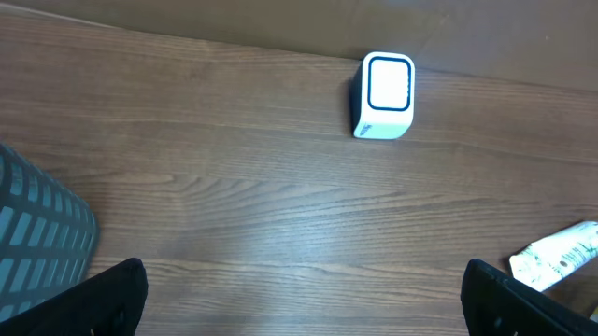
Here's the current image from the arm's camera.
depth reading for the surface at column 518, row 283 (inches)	2.9
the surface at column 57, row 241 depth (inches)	11.7
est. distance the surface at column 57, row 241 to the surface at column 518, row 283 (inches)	14.6
